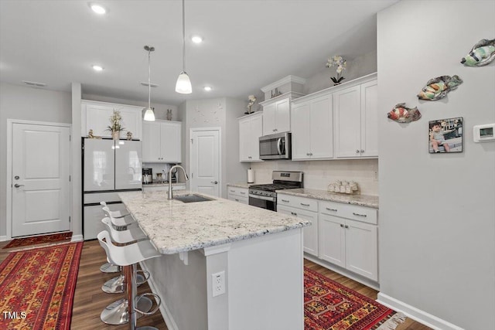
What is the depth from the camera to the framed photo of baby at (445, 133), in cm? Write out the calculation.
Edge pixels: (445, 118), (445, 152)
Actual size parallel to the image plane ~ 26.0 cm
Apparent size = 152 - 118 = 34 px
Focal length ~ 240 px
Distance from the camera = focal length * actual size / apparent size = 240 * 26.0 / 34 = 183.5 cm
